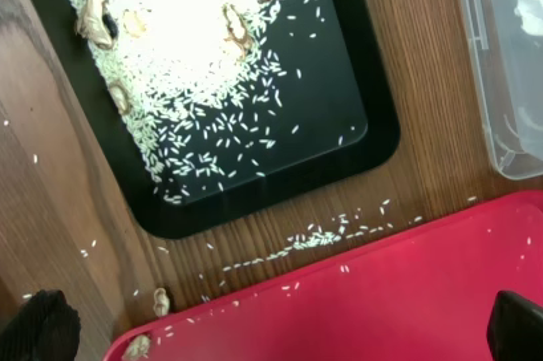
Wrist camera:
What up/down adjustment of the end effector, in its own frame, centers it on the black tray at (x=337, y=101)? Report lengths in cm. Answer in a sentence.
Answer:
The gripper's vertical error to the black tray at (x=337, y=101), expressed in its own frame, is 2.8 cm down.
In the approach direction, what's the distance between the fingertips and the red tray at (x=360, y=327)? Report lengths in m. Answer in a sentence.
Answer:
The approach-axis offset between the TCP and the red tray at (x=360, y=327) is 0.201 m.
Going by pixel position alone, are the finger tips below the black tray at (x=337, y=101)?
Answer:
Yes.
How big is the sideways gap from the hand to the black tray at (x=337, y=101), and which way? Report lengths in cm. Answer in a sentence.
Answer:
The side offset from the fingertips to the black tray at (x=337, y=101) works out to 4.0 cm right.
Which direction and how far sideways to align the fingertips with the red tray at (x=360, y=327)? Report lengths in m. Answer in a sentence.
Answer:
The lateral move that lines the hand up with the red tray at (x=360, y=327) is 0.067 m right.
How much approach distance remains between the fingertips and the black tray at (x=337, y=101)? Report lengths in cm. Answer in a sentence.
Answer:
Depth-wise, along the approach, the black tray at (x=337, y=101) lies in front of the fingers by 23.5 cm.
